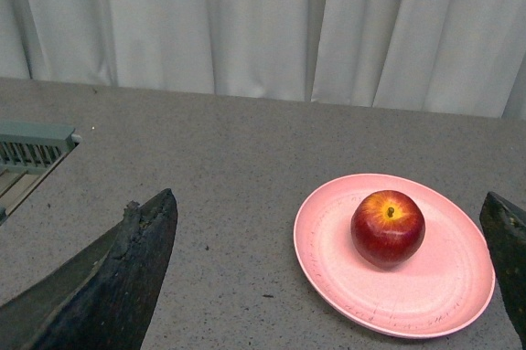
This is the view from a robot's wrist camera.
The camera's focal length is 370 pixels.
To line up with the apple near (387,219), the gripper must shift right.
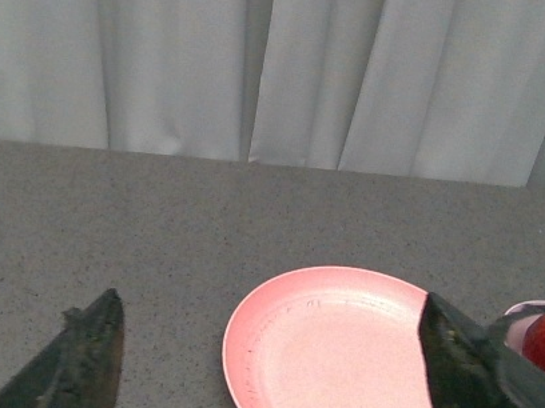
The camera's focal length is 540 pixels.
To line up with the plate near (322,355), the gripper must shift right.
